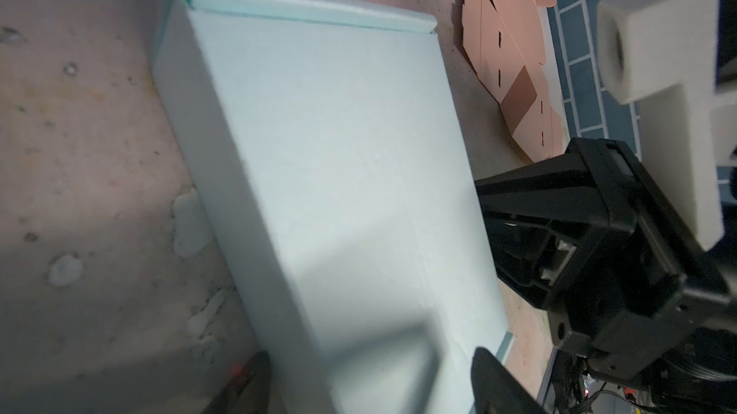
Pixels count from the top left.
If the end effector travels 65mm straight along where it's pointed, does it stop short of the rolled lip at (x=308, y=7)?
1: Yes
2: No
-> 2
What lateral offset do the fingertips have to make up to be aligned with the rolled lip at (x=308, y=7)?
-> left by 16mm
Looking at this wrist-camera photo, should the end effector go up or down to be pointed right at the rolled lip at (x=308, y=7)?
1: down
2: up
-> 2
